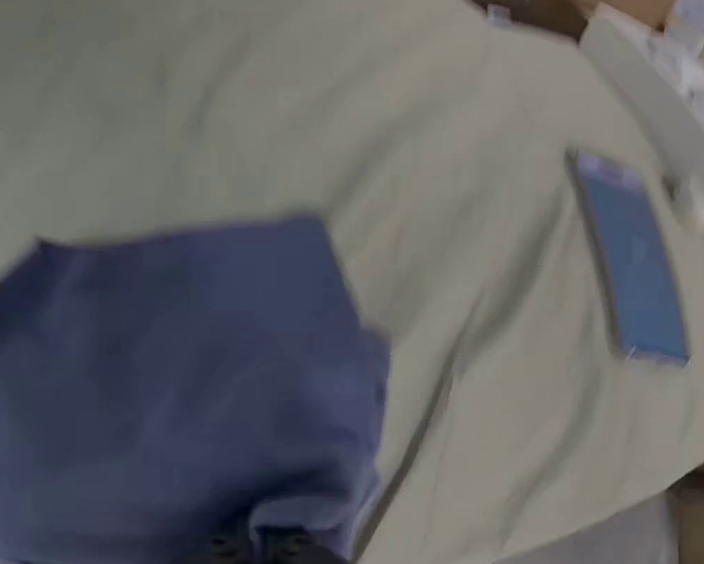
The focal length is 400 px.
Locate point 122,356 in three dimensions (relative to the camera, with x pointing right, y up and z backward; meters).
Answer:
(-0.098, -0.030, -0.149)

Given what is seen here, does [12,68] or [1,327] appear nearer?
[1,327]

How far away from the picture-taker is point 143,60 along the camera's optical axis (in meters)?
0.262

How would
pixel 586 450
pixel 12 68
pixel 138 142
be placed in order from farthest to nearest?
1. pixel 12 68
2. pixel 138 142
3. pixel 586 450

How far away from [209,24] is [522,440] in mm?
379

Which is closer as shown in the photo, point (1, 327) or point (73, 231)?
point (1, 327)

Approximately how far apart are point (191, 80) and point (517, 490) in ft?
1.057

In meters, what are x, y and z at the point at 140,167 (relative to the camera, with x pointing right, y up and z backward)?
(-0.122, 0.074, -0.212)

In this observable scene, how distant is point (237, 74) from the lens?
0.857 feet

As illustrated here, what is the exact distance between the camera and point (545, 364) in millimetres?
196

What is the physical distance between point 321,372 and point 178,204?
0.121 metres

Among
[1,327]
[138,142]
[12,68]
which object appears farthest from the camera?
[12,68]

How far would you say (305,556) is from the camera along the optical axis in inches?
2.87

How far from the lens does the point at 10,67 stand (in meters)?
0.253

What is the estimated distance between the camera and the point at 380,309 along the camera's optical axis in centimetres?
19.3

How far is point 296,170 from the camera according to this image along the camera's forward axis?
0.225 meters

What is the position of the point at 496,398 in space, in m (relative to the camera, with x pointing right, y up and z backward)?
(0.072, -0.053, -0.182)

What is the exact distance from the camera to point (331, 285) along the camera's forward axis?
191 millimetres

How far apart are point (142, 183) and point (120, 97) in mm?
96

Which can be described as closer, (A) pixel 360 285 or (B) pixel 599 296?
(A) pixel 360 285

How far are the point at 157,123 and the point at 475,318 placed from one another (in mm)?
225

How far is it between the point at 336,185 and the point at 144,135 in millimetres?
128

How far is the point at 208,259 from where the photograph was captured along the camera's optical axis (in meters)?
0.178
